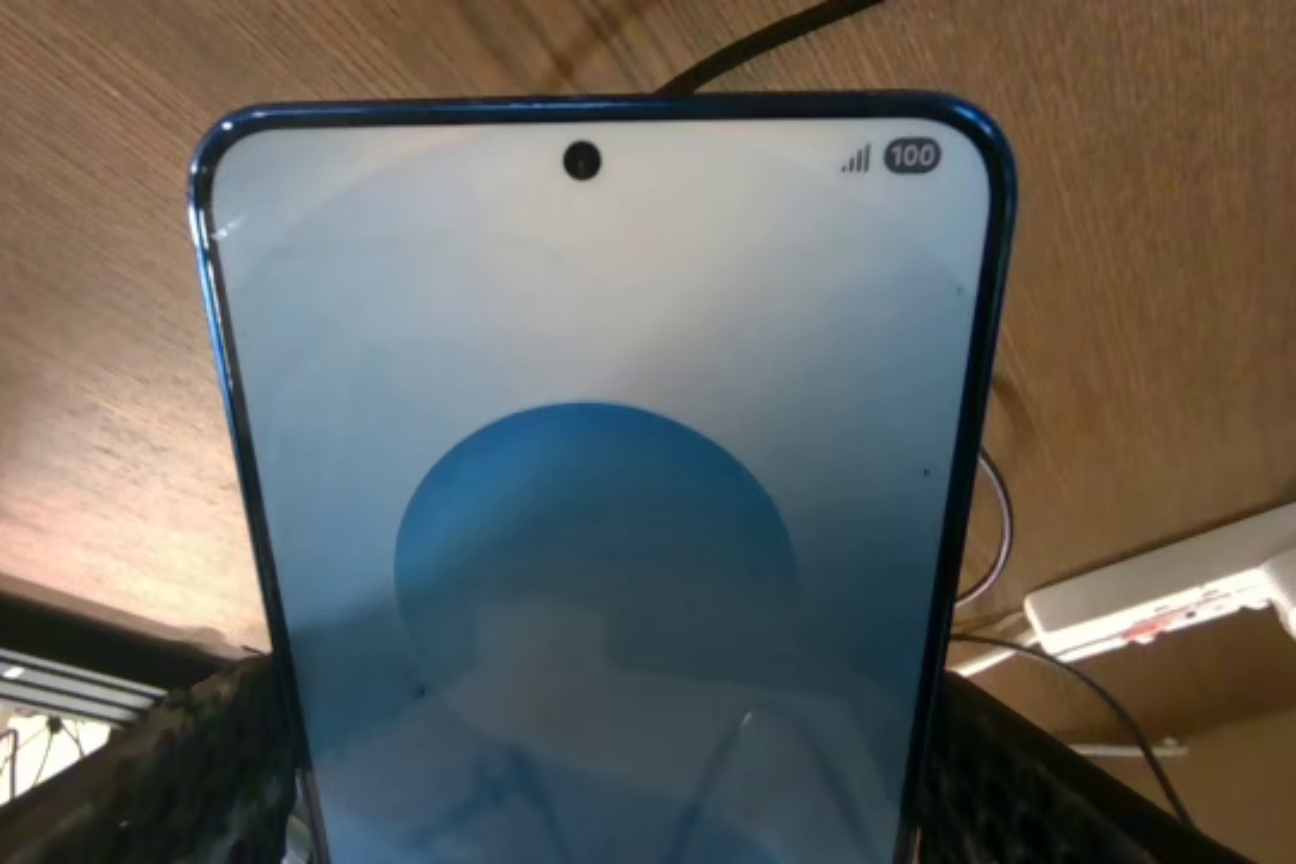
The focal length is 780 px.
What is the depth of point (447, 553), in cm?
8.2
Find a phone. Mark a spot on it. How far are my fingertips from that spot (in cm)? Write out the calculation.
Where the fingertips would meet: pixel (609, 709), depth: about 9.5 cm
Phone: pixel (603, 320), depth: about 7.1 cm
Ahead = object depth - fingertip depth = 7.1 - 9.5 = -2.4 cm
Right of the fingertips: about 0.0 cm
Down from the fingertips: about -4.4 cm
Total distance = sqrt(ahead^2 + right^2 + down^2) = sqrt((-2.4)^2 + 0.0^2 + (-4.4)^2) = 5.0 cm
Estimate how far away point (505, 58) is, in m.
0.177
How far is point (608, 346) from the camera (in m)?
0.072
